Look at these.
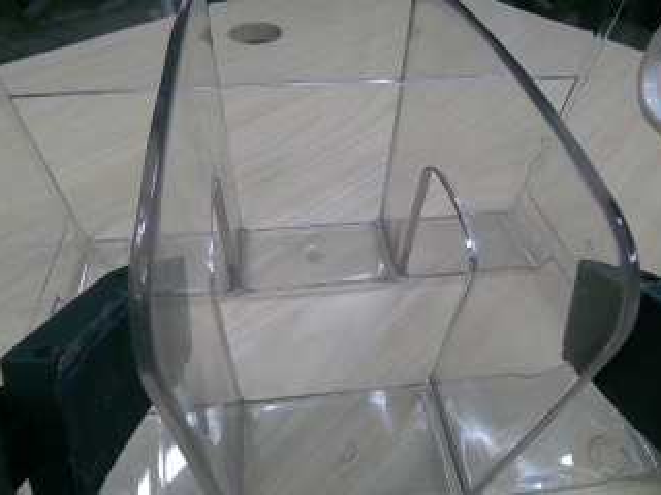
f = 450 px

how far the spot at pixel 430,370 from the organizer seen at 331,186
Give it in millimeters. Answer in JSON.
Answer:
{"value_mm": 128}
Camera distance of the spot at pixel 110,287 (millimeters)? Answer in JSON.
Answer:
{"value_mm": 75}
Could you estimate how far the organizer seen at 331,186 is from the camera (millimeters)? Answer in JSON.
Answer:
{"value_mm": 274}
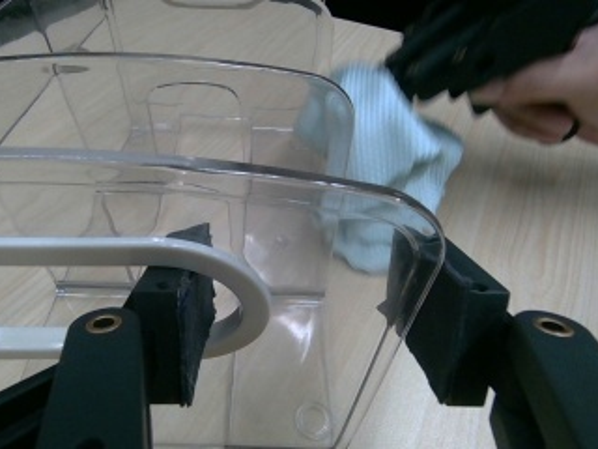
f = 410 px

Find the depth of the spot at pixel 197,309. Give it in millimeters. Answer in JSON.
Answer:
{"value_mm": 81}
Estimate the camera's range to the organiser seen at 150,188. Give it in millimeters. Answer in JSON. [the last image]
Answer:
{"value_mm": 67}
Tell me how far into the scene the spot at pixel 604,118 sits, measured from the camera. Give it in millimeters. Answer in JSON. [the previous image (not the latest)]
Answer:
{"value_mm": 331}
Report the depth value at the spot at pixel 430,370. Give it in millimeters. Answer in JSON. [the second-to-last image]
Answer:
{"value_mm": 195}
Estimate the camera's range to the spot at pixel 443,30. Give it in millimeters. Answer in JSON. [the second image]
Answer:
{"value_mm": 220}
